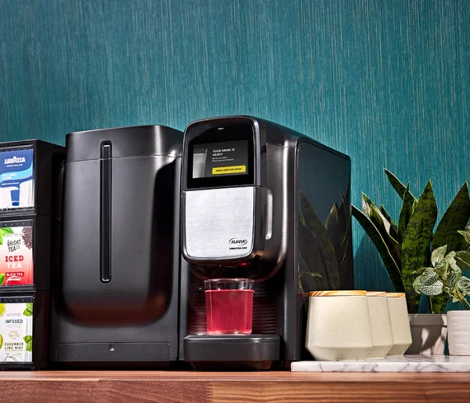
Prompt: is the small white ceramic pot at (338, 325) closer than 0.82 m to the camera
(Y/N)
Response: N.

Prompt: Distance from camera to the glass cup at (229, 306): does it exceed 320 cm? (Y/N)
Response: N.

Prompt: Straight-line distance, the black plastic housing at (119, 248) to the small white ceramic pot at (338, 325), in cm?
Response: 40.1 cm.

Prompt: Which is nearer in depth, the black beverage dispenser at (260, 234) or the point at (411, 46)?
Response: The black beverage dispenser at (260, 234).

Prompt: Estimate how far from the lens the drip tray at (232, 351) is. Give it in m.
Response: 1.813 m.

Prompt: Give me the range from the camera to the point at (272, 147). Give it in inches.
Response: 75.1 in.

